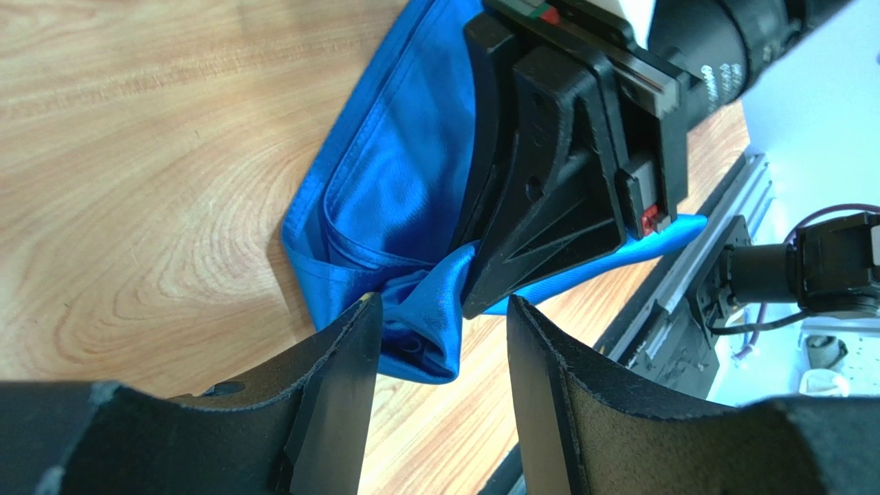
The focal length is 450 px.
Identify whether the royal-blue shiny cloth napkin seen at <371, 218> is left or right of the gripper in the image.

left

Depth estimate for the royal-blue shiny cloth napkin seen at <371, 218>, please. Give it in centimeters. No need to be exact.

20 cm

